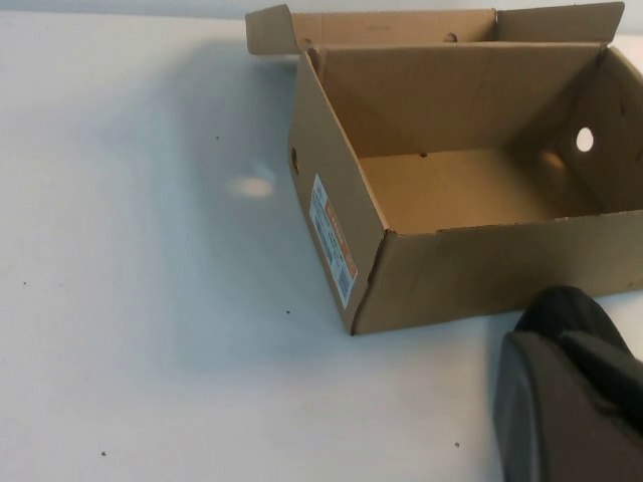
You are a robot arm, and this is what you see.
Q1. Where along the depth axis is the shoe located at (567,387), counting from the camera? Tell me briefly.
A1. It's roughly 88 millimeters from the lens.

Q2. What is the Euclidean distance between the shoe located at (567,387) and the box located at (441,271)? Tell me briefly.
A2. Around 345 millimeters, point to point.

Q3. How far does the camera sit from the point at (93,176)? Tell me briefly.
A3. Maybe 555 millimeters.

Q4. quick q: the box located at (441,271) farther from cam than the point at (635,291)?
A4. no

